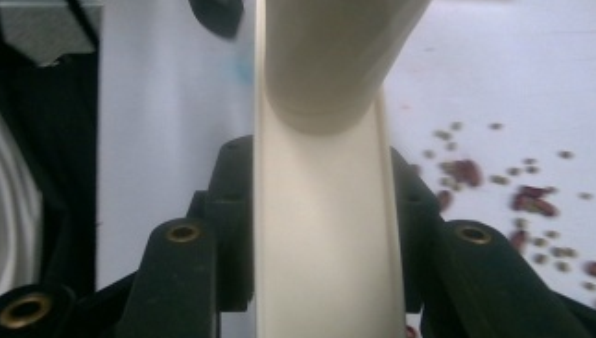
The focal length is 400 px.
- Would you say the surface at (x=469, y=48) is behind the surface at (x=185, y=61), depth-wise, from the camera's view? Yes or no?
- Yes
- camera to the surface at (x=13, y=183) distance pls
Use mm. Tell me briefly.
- I'd say 213 mm.
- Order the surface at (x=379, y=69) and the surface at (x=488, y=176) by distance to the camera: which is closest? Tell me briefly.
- The surface at (x=379, y=69) is nearer.
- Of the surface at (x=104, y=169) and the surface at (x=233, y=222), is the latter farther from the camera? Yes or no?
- No
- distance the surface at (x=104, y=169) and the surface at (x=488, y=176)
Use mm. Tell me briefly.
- Roughly 214 mm in a straight line.
